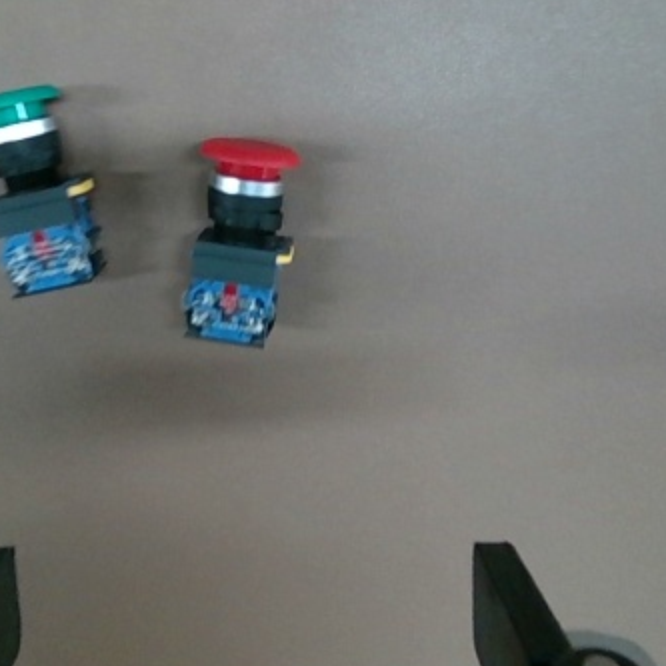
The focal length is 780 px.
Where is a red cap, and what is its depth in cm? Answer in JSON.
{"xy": [241, 159], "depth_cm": 28.8}
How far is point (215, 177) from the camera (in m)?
0.298
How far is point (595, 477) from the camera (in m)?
0.343
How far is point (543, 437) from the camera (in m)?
0.340
